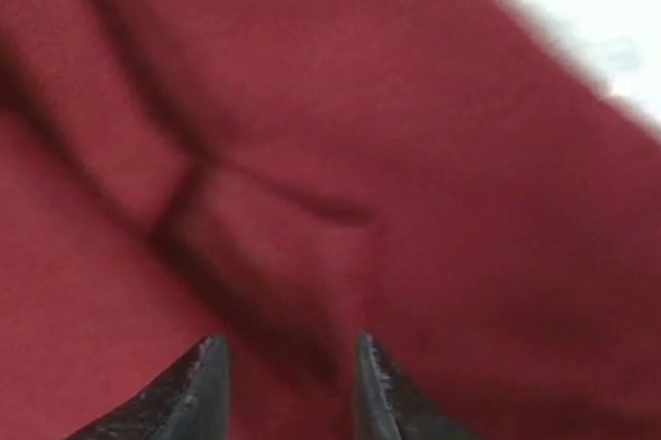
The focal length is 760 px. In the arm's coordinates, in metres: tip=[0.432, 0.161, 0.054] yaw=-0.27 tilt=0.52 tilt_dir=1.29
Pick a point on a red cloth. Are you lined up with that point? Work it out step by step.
Red cloth: at (66, 91)
Going straight down, the gripper lands at: (293, 295)
Offset right in the image ≈ -0.048 m
Offset up in the image ≈ 0.048 m
Image right, in the arm's axes = (cos(yaw), sin(yaw)) = (cos(-0.27), sin(-0.27)) = (0.964, -0.267)
Image up, in the arm's axes = (-sin(yaw), cos(yaw)) = (0.267, 0.964)
Move = offset right · image right + offset up · image up = -0.048 · (0.964, -0.267) + 0.048 · (0.267, 0.964) = (-0.033, 0.059) m
Target = tip + move = (0.432, 0.161) + (-0.033, 0.059) = (0.399, 0.220) m
Length of the move = √((-0.033)² + 0.059²) = 0.068 m
Lined up (within 0.02 m)? 0.068 ≥ 0.02, so no
